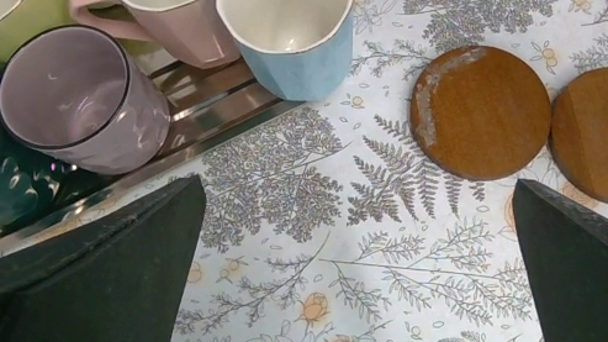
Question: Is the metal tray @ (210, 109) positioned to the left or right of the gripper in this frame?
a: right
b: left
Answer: b

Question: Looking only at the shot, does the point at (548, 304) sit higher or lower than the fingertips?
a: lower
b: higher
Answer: a

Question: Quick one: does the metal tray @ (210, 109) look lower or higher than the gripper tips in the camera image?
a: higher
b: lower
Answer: a

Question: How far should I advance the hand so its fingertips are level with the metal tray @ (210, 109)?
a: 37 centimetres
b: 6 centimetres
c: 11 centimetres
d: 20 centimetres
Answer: d

